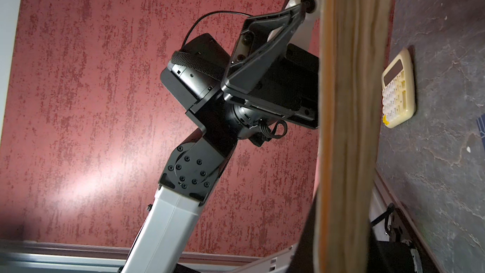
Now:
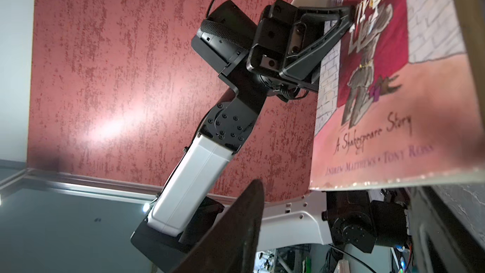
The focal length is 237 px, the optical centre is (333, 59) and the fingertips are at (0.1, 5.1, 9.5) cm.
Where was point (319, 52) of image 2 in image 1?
[267, 55]
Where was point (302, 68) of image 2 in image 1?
[249, 77]
